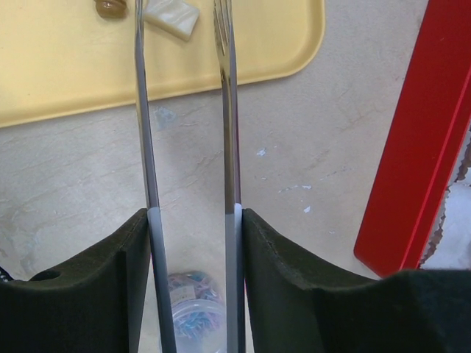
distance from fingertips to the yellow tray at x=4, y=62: 17.3 centimeters
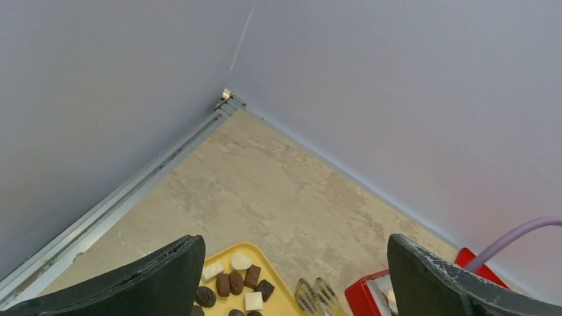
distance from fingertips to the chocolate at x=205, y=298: 38.1 centimeters
